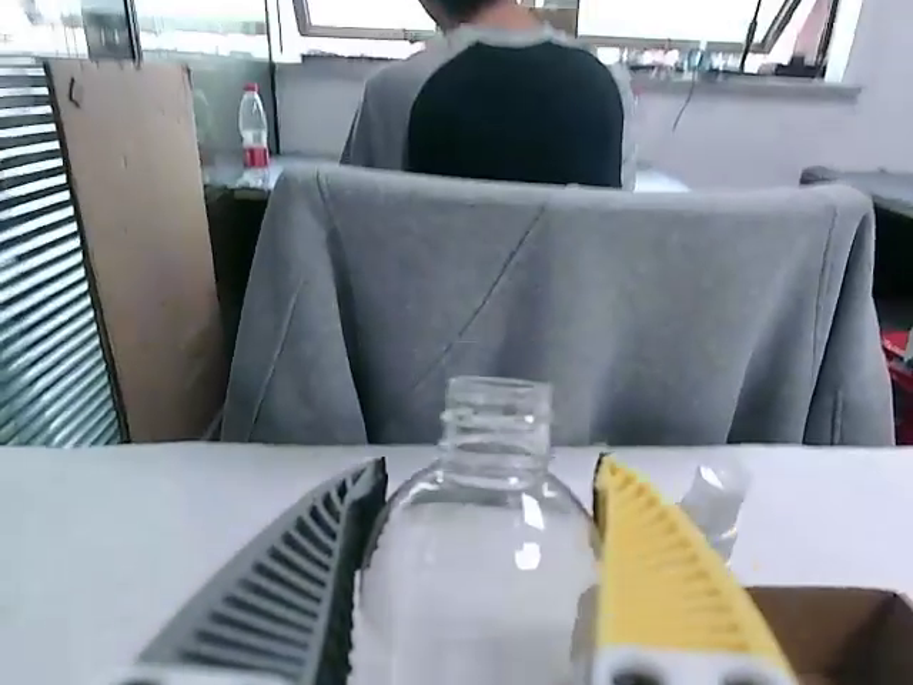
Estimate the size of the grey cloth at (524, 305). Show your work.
True size ≈ 49.8 cm
Edges: (245, 304), (874, 308)
Size in the image = sqrt((874 - 245)^2 + (308 - 304)^2) = 629 px
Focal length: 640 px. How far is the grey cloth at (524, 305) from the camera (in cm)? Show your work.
Depth = focal length * true size / size in the image = 640 * 49.8 / 629 = 50.7 cm
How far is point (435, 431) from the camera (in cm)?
51.1
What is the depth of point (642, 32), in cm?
206.8
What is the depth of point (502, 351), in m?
0.483
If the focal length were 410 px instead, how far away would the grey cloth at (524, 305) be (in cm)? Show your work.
Depth = focal length * true size / size in the image = 410 * 49.8 / 629 = 32.5 cm
